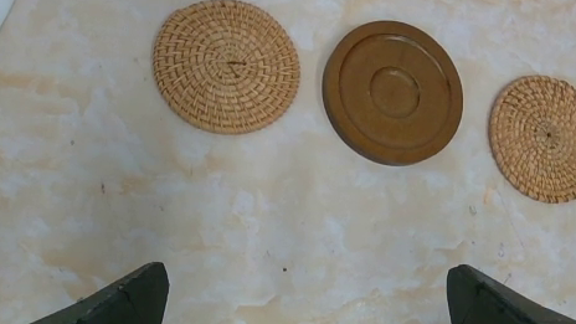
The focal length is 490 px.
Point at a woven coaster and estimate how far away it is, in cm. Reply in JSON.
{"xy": [225, 60], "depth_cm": 33.0}
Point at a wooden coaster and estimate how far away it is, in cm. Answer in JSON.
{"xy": [392, 93], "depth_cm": 35.8}
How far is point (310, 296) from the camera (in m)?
0.328
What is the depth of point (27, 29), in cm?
30.6
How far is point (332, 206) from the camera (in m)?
0.341
